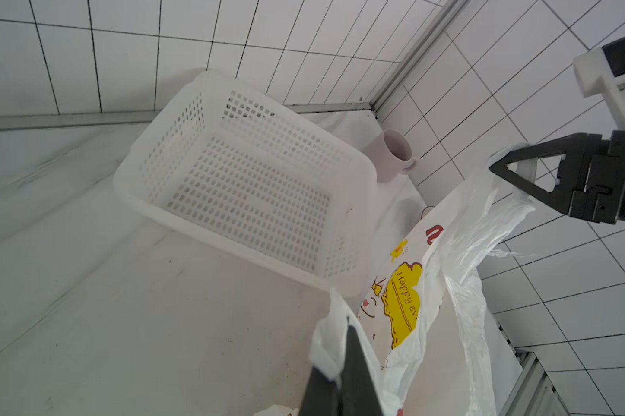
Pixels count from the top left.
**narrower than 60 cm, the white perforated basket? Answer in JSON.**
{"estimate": true}

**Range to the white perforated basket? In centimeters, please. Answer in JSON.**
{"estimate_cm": 53.1}

